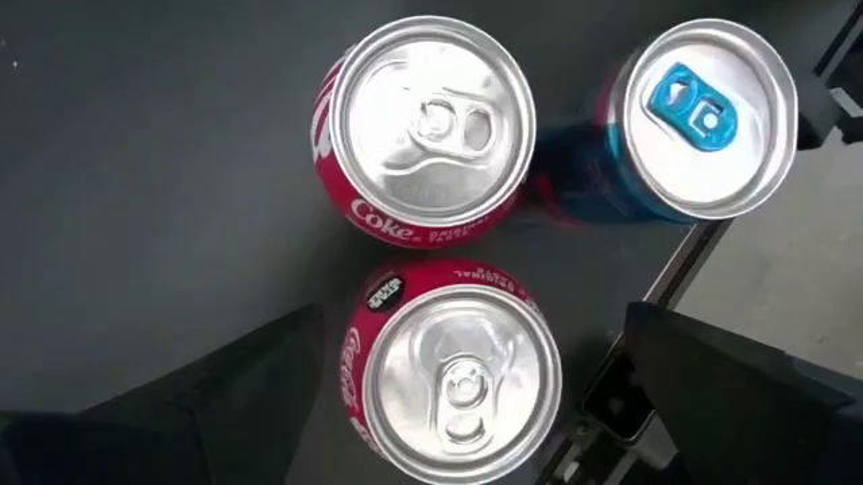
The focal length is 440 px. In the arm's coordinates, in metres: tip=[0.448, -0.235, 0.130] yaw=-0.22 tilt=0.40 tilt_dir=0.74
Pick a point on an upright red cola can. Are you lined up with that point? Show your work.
Upright red cola can: pixel (452, 371)
Where the gripper would land: (464, 317)
Offset right in the picture ≈ -0.003 m
Offset up in the picture ≈ -0.015 m
Picture right, in the arm's axes = (cos(yaw), sin(yaw)) = (cos(-0.22), sin(-0.22)) = (0.976, -0.218)
Picture up, in the arm's axes = (-sin(yaw), cos(yaw)) = (0.218, 0.976)
Move = offset right × picture right + offset up × picture up = -0.003 × (0.976, -0.218) + (-0.015) × (0.218, 0.976) = (-0.006, -0.014) m
New position = tip + move = (0.448, -0.235) + (-0.006, -0.014) = (0.442, -0.249) m
Length of the move = √((-0.006)² + (-0.014)²) = 0.015 m
Lined up (within 0.02 m)? 0.015 < 0.02, so yes
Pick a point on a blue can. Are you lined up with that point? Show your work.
Blue can: pixel (701, 121)
Where the gripper would land: (464, 317)
Offset right in the picture ≈ 0.061 m
Offset up in the picture ≈ 0.052 m
Picture right, in the arm's axes = (cos(yaw), sin(yaw)) = (cos(-0.22), sin(-0.22)) = (0.976, -0.218)
Picture up, in the arm's axes = (-sin(yaw), cos(yaw)) = (0.218, 0.976)
Move = offset right × picture right + offset up × picture up = 0.061 × (0.976, -0.218) + 0.052 × (0.218, 0.976) = (0.071, 0.037) m
New position = tip + move = (0.448, -0.235) + (0.071, 0.037) = (0.519, -0.198) m
Length of the move = √(0.071² + 0.037²) = 0.080 m
Lined up (within 0.02 m)? 0.080 ≥ 0.02, so no
